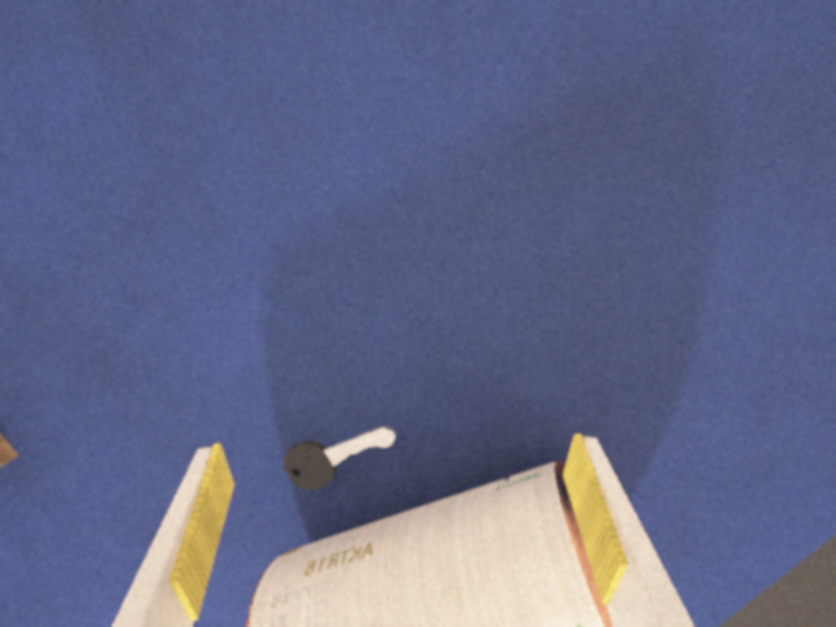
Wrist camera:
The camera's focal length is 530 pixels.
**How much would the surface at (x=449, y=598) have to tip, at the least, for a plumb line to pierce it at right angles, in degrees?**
43 degrees

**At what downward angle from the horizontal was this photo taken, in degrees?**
71 degrees

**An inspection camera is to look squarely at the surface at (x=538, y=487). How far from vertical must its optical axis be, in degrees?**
89 degrees

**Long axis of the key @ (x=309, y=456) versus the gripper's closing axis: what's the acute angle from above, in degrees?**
27 degrees

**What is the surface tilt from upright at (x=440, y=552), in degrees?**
23 degrees

